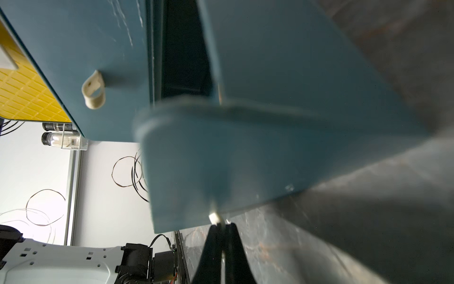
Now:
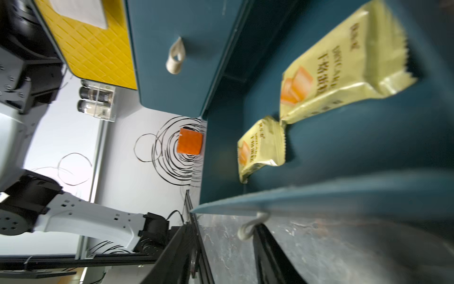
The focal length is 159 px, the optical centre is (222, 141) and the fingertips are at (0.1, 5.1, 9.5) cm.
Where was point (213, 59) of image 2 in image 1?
[142, 85]
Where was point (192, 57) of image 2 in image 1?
[117, 87]
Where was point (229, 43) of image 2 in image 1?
[152, 70]
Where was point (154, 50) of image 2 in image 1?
[71, 86]
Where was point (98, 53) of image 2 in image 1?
[21, 92]
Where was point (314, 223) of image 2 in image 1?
[259, 246]
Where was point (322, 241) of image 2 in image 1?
[265, 266]
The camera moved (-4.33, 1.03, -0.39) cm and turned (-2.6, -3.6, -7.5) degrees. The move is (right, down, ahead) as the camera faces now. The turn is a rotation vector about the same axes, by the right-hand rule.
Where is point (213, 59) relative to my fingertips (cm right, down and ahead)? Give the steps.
Match in image 1: (142, 85)
Lens distortion: small
With the camera's turn undone = (142, 85) rotated by (2.6, 3.6, 7.5) degrees = (161, 69)
Shift in x = 161 − 213 = -52 px
Pixels from centre = 161 − 222 = -61 px
Depth = (focal length × move right − pixels from centre × move ahead) / shift = (159 × (-4.33) − (-61) × (-0.39)) / (-52) = (-688.47 − 23.79) / (-52) = -712.26 / (-52) = 13.7 cm
Right of the camera ≈ -0.8 cm
Down from the camera ≈ -6.6 cm
From the fingertips = (right, down, depth) − fingertips = (-0.8, -6.6, 13.7) − (0.1, 5.1, 9.5) = (-0.9, -11.7, 4.2) cm
If I closed now, would that point be between the fingertips? no
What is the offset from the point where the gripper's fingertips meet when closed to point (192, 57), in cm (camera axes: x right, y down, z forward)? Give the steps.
Match in image 1: (117, 87)
Lens distortion: small
With the camera's turn undone = (117, 87) rotated by (2.6, 3.6, 7.5) degrees = (137, 69)
Shift in x = 137 − 192 = -55 px
Pixels from centre = 137 − 222 = -85 px
Depth = (focal length × move right − pixels from centre × move ahead) / shift = (159 × (-4.33) − (-85) × (-0.39)) / (-55) = (-688.47 − 33.15) / (-55) = -721.62 / (-55) = 13.1 cm
Right of the camera ≈ -2.5 cm
Down from the camera ≈ -6.5 cm
From the fingertips = (right, down, depth) − fingertips = (-2.5, -6.5, 13.1) − (0.1, 5.1, 9.5) = (-2.6, -11.6, 3.6) cm
If I closed now, would that point be between the fingertips? no
